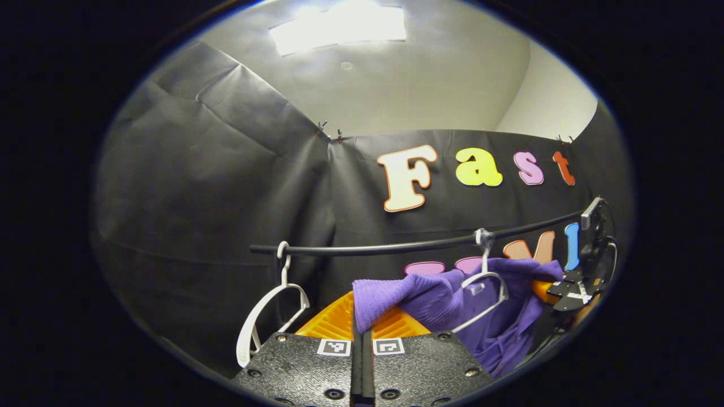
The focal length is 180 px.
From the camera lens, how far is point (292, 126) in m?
0.603

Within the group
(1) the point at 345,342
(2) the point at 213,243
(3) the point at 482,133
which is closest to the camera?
(1) the point at 345,342

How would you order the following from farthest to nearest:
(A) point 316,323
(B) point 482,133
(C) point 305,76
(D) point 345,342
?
(C) point 305,76, (B) point 482,133, (A) point 316,323, (D) point 345,342

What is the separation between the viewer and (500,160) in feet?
2.082

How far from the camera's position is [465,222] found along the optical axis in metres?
0.586

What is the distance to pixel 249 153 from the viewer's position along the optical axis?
0.398 metres

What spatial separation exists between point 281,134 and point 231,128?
0.219 metres

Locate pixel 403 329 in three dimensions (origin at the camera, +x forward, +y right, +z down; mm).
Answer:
(81, 25, 82)

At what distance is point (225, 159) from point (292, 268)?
14.93 inches

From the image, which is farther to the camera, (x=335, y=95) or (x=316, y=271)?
(x=335, y=95)

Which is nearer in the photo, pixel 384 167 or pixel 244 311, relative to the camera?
pixel 244 311

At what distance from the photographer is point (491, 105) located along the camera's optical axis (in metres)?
1.147

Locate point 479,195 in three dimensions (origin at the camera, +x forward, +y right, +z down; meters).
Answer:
(0.606, 0.467, -0.051)

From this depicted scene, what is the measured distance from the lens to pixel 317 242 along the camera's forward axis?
584 mm

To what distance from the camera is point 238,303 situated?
0.889ft

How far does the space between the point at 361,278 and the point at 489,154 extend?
0.831 metres

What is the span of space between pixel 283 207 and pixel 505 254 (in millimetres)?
767

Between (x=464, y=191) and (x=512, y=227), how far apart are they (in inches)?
10.37

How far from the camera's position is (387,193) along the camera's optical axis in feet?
2.348

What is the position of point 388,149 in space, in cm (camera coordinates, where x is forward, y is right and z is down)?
(81.5, 13.1, -30.9)

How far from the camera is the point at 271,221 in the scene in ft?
1.428

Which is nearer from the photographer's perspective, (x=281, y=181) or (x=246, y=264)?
(x=246, y=264)

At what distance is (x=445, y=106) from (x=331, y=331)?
77.91 inches
